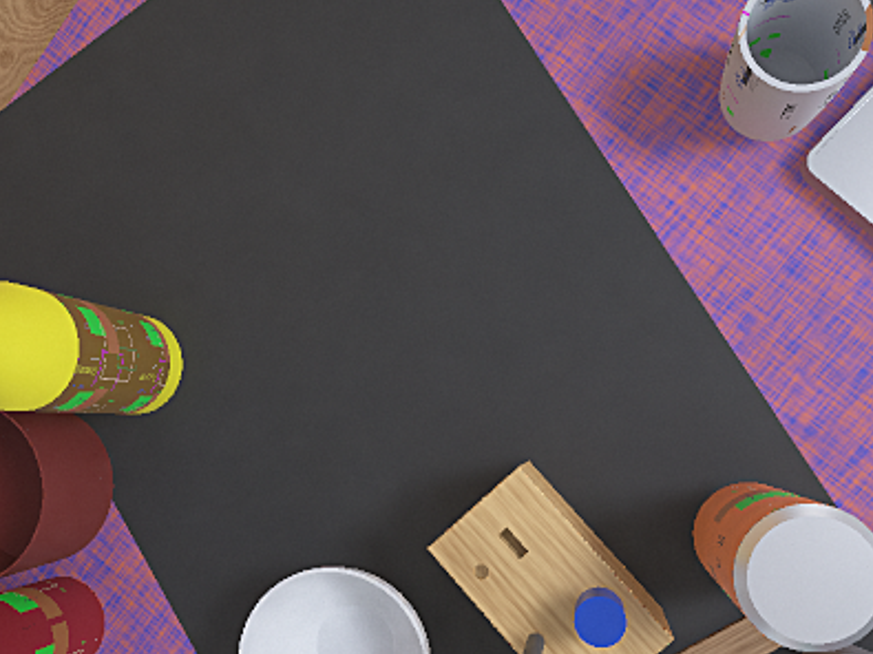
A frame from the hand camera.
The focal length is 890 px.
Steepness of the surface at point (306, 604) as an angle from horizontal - 49°
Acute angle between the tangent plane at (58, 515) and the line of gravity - 2°
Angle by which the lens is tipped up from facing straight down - 11°
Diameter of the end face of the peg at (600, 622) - 0.021 meters
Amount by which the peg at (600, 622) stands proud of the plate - 0.022 meters
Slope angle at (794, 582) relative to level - 0°
